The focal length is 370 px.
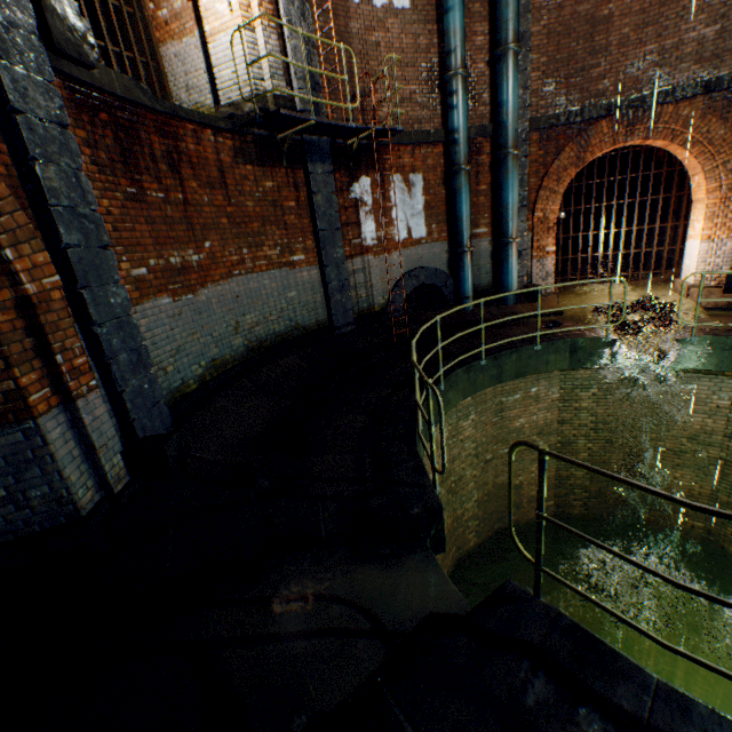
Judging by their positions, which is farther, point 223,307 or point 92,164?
point 223,307

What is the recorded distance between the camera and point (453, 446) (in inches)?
313

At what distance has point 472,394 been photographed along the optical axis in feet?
24.6

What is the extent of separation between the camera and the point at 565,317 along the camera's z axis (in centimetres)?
956

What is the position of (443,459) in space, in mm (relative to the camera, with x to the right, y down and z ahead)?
(751, 906, 3559)

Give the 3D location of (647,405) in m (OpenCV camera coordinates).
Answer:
(6.36, 0.89, 8.26)

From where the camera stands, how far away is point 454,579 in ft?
29.4

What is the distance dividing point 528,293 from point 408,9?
7.41m

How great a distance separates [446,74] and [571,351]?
23.3ft

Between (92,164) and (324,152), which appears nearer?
(92,164)

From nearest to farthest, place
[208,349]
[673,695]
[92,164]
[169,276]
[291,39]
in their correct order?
[673,695], [92,164], [169,276], [208,349], [291,39]

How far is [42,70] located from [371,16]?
7.51 meters

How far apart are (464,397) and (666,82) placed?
8.89 m

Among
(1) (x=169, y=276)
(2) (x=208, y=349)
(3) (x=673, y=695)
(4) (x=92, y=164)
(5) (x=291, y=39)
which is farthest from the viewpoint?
(5) (x=291, y=39)

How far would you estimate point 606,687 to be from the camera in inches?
82.9

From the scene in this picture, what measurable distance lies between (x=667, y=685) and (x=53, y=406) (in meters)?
5.05

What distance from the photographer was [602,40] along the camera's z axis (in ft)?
28.5

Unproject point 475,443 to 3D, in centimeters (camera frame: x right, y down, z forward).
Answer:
(249, 176, 834)

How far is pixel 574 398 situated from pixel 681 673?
27.6 ft

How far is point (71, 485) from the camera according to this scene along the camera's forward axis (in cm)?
351

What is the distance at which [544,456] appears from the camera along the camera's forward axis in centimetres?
230

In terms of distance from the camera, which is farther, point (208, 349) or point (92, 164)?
point (208, 349)

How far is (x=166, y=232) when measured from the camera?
5.37 meters
